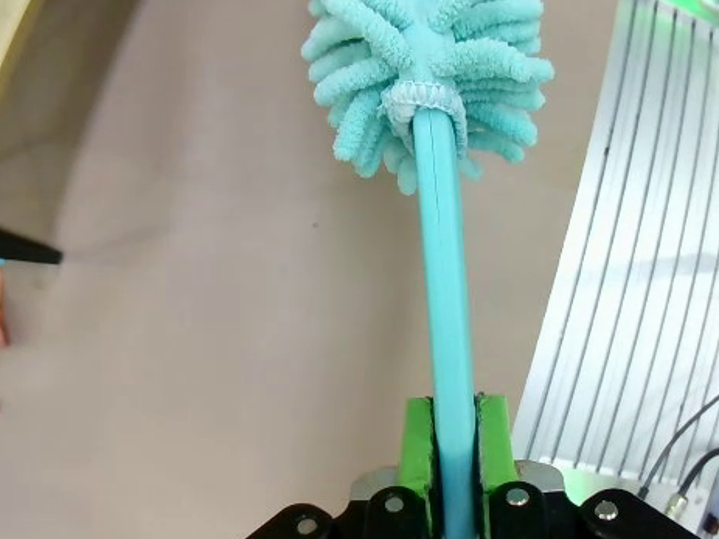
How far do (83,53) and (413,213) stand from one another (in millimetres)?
323

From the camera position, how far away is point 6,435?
0.418m

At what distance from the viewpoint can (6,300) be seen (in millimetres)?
423

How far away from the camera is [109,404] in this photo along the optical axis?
424 mm

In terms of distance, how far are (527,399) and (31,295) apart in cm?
49.6

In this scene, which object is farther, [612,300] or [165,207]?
[612,300]

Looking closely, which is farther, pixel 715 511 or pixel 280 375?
pixel 715 511

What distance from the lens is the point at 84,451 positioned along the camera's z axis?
16.59 inches

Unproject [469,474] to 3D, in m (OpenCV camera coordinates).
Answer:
(0.025, 0.048, 0.125)

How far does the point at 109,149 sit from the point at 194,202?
0.297ft

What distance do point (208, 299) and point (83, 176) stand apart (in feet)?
0.496

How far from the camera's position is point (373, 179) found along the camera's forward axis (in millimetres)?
437

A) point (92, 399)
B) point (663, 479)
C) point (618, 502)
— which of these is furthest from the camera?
point (663, 479)

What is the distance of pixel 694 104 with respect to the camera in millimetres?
600

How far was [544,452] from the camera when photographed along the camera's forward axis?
571 millimetres

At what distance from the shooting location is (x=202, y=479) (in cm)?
42.4

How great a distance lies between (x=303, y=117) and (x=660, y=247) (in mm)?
433

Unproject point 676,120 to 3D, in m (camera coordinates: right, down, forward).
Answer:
(0.383, -0.185, 0.598)

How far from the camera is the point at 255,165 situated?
0.435 metres

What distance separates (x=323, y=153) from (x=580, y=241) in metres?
0.314

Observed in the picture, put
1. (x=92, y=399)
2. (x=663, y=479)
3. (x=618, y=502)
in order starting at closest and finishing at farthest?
1. (x=618, y=502)
2. (x=92, y=399)
3. (x=663, y=479)

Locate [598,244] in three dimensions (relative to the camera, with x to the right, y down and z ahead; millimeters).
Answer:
(264, -28, 587)

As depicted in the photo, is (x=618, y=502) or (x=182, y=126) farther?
(x=182, y=126)
